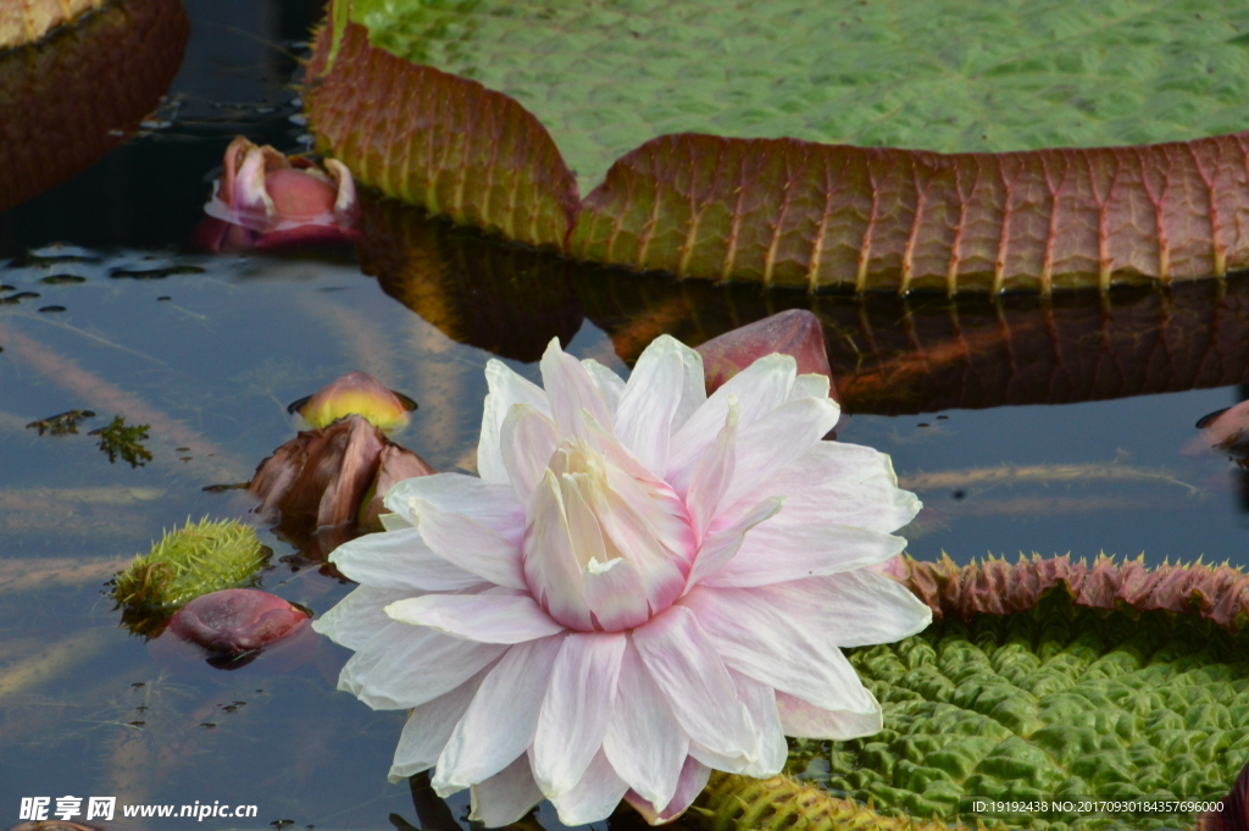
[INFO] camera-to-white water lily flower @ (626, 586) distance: 0.72 m
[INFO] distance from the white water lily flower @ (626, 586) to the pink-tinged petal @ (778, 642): 0.07 m
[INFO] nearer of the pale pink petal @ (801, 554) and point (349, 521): The pale pink petal @ (801, 554)
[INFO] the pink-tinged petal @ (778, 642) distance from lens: 0.73 m
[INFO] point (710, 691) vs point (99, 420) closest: Point (710, 691)
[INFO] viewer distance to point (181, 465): 1.01 m
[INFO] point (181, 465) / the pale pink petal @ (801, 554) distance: 0.42 m
